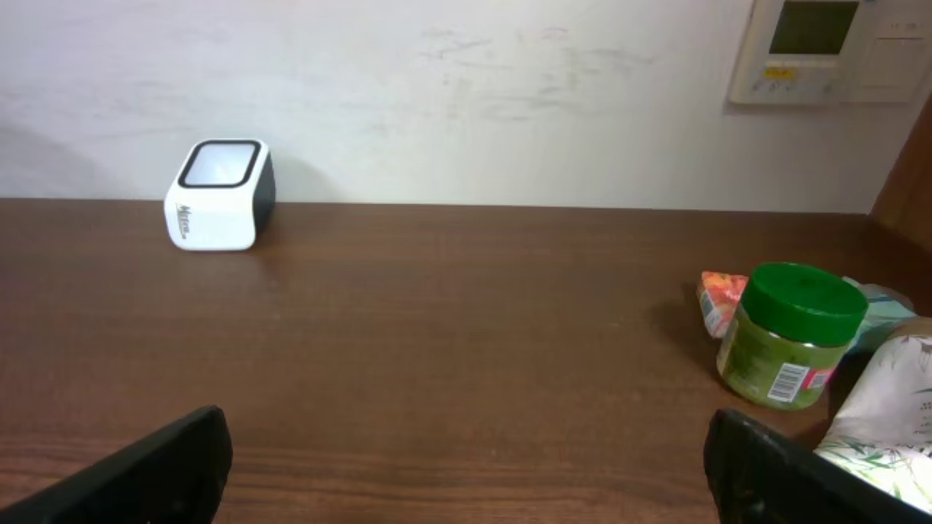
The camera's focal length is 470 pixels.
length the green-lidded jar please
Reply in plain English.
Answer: The maximum extent of the green-lidded jar is roughly 10.0 centimeters.
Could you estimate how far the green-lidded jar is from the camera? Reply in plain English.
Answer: The green-lidded jar has a depth from the camera of 28.4 centimeters.
